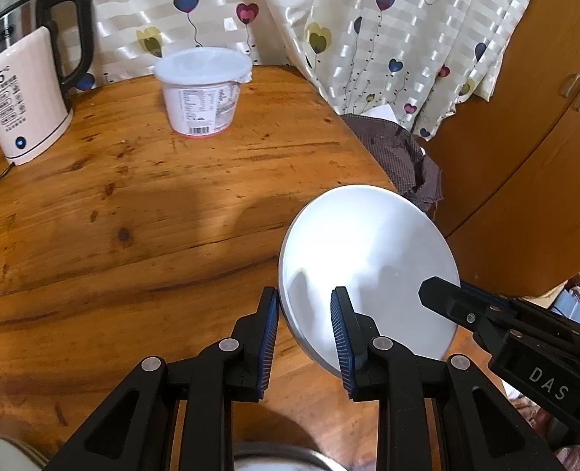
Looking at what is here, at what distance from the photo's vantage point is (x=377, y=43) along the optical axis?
52.9 centimetres

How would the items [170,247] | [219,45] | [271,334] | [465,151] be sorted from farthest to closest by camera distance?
[465,151] → [219,45] → [170,247] → [271,334]

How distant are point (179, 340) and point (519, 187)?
928 millimetres

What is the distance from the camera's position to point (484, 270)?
0.767 metres

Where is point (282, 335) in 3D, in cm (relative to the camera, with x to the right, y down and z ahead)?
(-0.7, 8.0, 19.7)

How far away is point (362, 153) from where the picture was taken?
0.347m

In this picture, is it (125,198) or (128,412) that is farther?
(125,198)

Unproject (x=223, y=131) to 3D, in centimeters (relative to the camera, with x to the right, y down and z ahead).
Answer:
(-8.7, -13.4, 30.9)

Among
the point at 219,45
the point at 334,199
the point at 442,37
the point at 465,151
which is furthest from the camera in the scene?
the point at 465,151

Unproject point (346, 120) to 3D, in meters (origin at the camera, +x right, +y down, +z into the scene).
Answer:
(0.148, -0.303, 0.625)

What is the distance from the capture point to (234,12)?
34.9 cm

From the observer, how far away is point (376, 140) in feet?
2.056

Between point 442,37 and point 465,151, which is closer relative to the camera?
point 442,37

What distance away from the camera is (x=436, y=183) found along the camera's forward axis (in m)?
0.622

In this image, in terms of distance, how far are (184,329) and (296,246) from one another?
122 millimetres

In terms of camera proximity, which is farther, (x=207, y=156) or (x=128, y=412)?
(x=207, y=156)

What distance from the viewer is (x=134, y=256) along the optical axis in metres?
0.203

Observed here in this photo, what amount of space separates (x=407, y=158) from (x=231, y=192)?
540 millimetres

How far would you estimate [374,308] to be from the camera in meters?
0.156

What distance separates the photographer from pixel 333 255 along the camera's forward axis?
154mm

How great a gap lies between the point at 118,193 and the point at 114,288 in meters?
0.107

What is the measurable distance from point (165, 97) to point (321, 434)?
377 mm

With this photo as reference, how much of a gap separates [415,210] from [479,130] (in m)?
0.799
